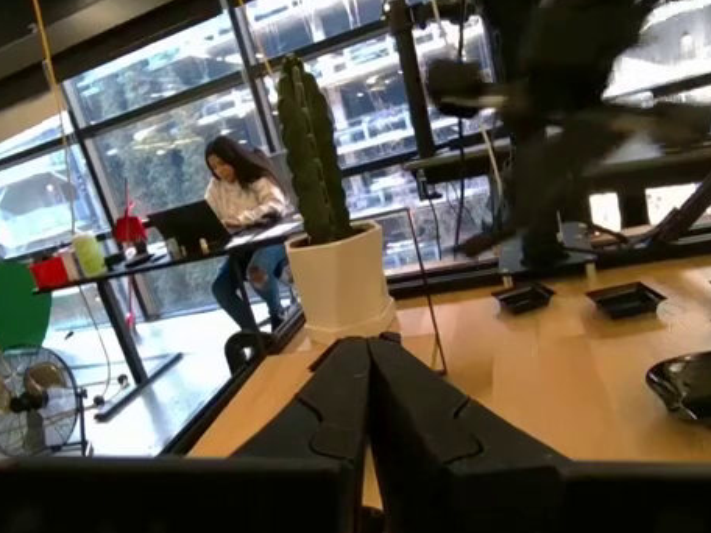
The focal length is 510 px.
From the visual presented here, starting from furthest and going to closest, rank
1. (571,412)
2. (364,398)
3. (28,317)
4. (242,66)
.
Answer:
(242,66)
(28,317)
(571,412)
(364,398)

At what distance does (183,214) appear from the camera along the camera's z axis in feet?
7.202

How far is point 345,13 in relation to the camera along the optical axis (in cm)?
310.4

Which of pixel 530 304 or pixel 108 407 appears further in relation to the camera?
pixel 108 407

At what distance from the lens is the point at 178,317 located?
3816 millimetres

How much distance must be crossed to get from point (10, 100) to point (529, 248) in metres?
3.926

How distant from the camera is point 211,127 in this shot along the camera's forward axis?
3.421 m

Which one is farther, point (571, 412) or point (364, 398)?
point (571, 412)

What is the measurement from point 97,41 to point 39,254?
1679 mm

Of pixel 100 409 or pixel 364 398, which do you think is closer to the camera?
pixel 364 398

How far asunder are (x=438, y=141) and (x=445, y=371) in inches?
35.15

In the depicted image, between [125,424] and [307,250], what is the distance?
2163 mm

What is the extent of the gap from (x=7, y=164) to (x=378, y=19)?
9.580ft

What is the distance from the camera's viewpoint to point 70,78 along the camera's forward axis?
346.1 cm

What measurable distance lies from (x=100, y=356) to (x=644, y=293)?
3304 mm

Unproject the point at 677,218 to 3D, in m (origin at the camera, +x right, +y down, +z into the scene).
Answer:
(0.424, -0.063, 0.693)

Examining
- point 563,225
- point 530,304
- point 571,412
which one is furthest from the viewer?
point 563,225

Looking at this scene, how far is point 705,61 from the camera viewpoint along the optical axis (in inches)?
110.86

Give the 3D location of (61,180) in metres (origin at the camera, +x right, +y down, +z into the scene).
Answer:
(-2.208, -0.651, 3.632)

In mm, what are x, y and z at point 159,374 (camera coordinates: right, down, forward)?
(-1154, 638, 2894)

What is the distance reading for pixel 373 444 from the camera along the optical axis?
9.2cm

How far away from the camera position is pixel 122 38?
3206 millimetres

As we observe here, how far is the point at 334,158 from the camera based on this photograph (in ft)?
2.211
